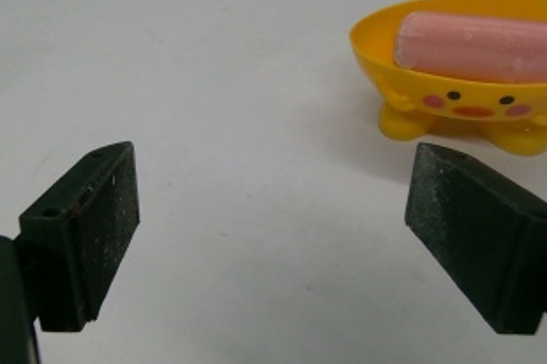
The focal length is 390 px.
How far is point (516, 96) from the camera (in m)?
0.17
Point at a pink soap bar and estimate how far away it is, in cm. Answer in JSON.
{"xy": [450, 45], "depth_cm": 17.0}
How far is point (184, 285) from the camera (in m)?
0.20
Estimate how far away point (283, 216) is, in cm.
20.9
